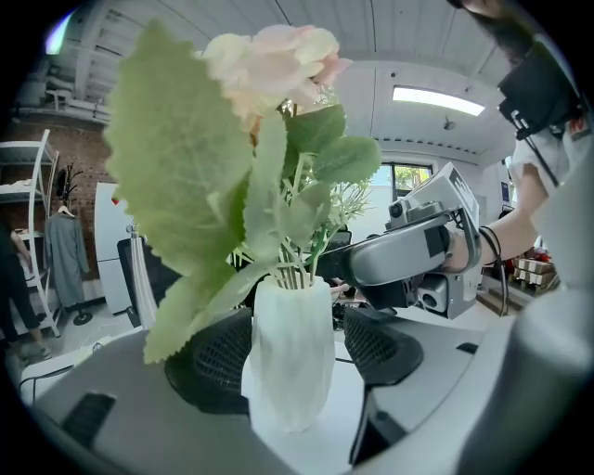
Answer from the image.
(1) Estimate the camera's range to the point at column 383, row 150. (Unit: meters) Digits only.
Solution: 2.295
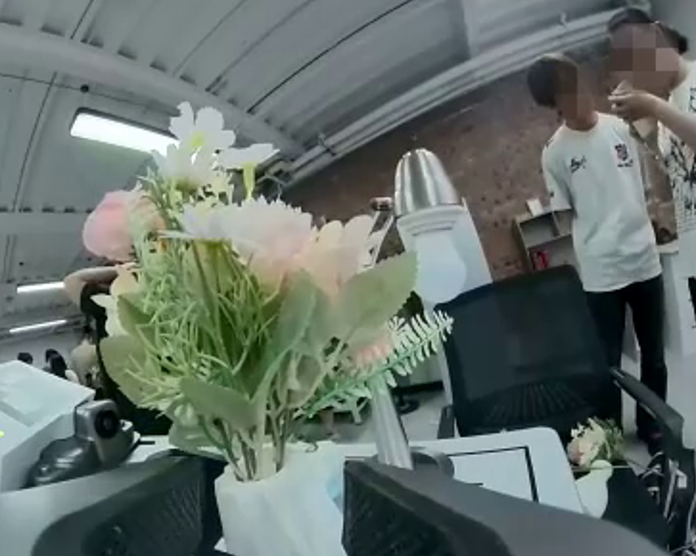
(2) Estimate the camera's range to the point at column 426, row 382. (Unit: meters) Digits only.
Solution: 2.665
